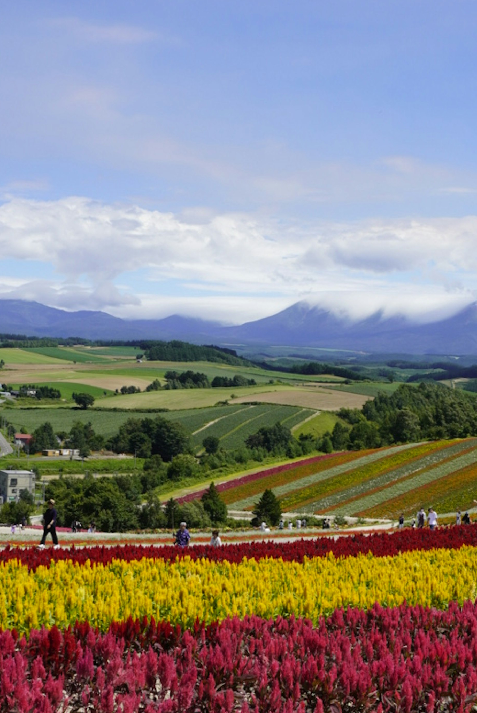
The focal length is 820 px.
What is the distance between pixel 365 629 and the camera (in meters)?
9.74

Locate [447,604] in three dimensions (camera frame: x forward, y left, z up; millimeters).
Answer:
(12006, -3204, -3818)

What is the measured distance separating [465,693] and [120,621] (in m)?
3.89

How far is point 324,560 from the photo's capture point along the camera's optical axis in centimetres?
1636

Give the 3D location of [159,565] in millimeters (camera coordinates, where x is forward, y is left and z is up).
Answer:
(14662, 1446, -3892)

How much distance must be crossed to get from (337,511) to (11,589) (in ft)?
195

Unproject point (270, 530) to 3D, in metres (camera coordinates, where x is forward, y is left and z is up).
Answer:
(44.29, -1.77, -9.76)

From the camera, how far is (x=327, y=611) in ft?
35.8

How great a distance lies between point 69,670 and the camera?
7.31 m

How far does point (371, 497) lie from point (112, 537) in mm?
40212

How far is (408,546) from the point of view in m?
20.5

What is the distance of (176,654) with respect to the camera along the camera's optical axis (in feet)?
25.8

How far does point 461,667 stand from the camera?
26.1 feet

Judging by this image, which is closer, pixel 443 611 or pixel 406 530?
pixel 443 611

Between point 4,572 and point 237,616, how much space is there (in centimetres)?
470

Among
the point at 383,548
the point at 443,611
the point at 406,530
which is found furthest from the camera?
the point at 406,530

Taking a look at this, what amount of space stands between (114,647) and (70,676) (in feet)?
1.56

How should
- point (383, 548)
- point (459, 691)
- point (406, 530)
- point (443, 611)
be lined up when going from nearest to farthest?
1. point (459, 691)
2. point (443, 611)
3. point (383, 548)
4. point (406, 530)

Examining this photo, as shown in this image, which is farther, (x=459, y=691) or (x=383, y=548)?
(x=383, y=548)

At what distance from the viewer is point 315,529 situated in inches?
2034

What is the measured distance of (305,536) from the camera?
34.5 metres

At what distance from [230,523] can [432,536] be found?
40688mm
